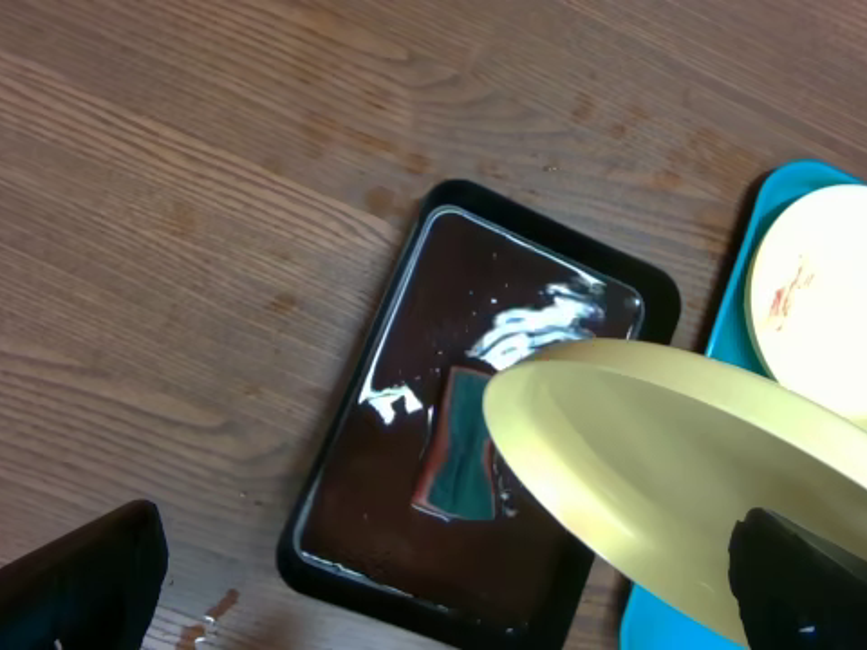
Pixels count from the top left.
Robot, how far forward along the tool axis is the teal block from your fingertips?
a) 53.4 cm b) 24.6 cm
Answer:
b
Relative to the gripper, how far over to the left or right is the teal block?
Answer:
right by 0.5 cm
